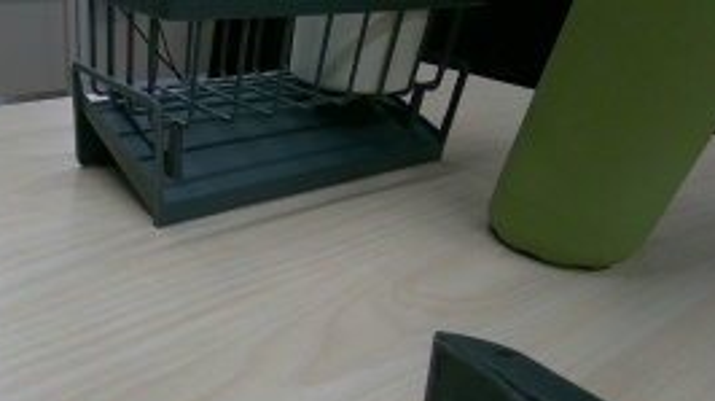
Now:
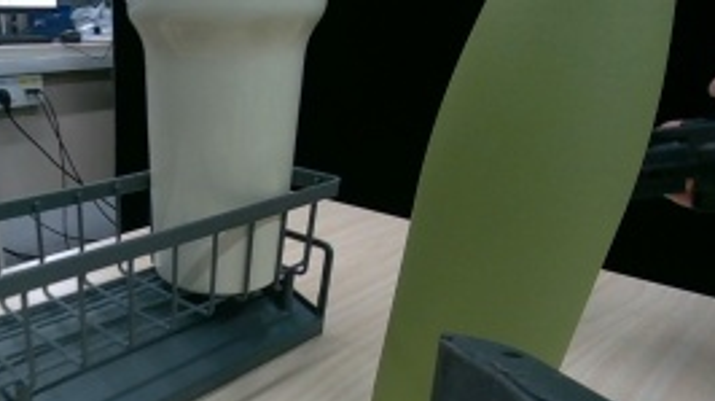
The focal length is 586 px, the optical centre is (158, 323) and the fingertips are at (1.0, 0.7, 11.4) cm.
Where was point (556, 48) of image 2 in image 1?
out of view
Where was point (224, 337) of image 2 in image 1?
[350, 140]
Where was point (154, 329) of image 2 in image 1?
[291, 113]
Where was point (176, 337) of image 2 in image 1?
[305, 133]
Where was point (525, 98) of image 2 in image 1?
out of view
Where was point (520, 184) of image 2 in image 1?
out of view
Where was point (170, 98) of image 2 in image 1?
out of view
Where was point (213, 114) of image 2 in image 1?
out of view
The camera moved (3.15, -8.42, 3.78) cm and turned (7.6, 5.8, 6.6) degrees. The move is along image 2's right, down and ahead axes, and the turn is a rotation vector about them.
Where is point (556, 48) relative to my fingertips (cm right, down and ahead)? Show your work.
Match in image 1: out of view, so can't triangulate
Depth ≈ 17.9 cm
Right of the camera ≈ 12.3 cm
Down from the camera ≈ -8.5 cm
Offset = (right, down, depth) − fingertips = (12.3, -8.5, 17.9) − (1.0, 0.7, 11.4) = (11.3, -9.2, 6.5) cm
Between the fingers? no
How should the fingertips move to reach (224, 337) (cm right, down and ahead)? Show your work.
Match in image 1: (350, 140)
Lens distortion: small
Without the rotation = (350, 140) rotated by (-7.6, -5.8, -6.6) degrees = (265, 210)
Parallax in y = 210 − 337 = -127 px
Pixels from centre = 210 − 323 = -113 px
Depth = (focal length × move down − pixels from centre × move ahead) ÷ parallax = (586 × (-8.42) − (-113) × 3.78) ÷ (-127) = (-4934.12 − (-427.14)) ÷ (-127) = -4506.98 ÷ (-127) = 35.5 cm
Right of the camera = (x − centre x) × depth ÷ focal length = (224 − 158) × 35.5 ÷ 586 = 4.0 cm
Down from the camera = (y − centre y) × depth ÷ focal length = (337 − 323) × 35.5 ÷ 586 = 0.8 cm
Offset = (right, down, depth) − fingertips = (4.0, 0.8, 35.5) − (1.0, 0.7, 11.4) = (3.0, 0.1, 24.1) cm
Between the fingers? no
